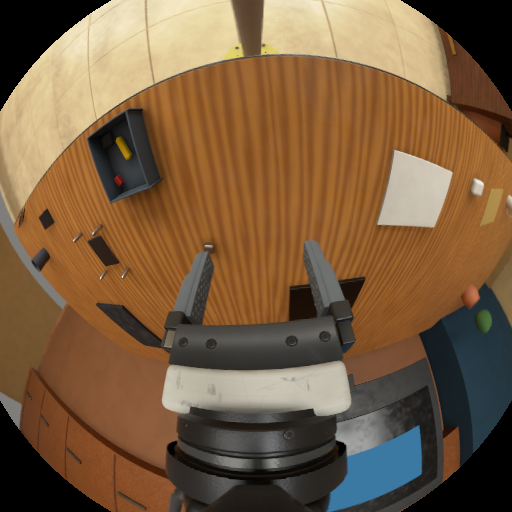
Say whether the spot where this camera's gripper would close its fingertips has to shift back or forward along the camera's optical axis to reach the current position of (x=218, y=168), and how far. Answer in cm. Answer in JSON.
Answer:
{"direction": "forward", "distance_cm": 20.2}

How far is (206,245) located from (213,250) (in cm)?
2.3

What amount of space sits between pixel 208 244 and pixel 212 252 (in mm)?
24

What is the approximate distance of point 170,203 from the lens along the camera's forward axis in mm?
381

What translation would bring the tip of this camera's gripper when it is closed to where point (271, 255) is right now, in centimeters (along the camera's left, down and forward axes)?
(-4.2, 0.0, 35.8)

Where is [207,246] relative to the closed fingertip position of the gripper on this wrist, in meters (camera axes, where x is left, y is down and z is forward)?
(0.125, -0.023, 0.313)

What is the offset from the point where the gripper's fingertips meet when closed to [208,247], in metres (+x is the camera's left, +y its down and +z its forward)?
(0.122, -0.021, 0.313)

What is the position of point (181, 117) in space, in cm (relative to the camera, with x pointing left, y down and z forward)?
(14.7, -27.4, 25.3)

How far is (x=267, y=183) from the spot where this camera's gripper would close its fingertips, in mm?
273

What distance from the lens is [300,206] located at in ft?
1.277

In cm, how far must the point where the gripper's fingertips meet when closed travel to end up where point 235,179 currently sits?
27.5

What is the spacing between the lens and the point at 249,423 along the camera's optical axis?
33 millimetres

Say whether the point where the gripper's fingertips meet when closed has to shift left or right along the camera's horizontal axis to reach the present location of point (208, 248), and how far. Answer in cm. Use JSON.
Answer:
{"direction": "left", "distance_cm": 12.3}

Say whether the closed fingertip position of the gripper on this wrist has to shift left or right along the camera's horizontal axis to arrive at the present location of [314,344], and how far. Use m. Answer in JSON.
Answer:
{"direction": "right", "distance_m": 0.021}

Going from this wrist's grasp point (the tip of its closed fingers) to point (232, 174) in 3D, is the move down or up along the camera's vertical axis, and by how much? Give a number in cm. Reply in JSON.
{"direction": "up", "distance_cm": 16.9}

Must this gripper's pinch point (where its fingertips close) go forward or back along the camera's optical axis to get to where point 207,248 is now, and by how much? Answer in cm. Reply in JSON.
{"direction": "forward", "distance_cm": 31.4}

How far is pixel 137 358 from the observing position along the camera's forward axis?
163.9cm

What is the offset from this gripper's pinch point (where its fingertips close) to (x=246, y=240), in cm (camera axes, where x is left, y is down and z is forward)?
(2.5, -3.9, 32.5)

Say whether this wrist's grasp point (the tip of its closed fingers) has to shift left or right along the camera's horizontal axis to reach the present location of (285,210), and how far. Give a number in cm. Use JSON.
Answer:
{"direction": "right", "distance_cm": 6.8}

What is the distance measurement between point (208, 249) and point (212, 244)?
17 millimetres
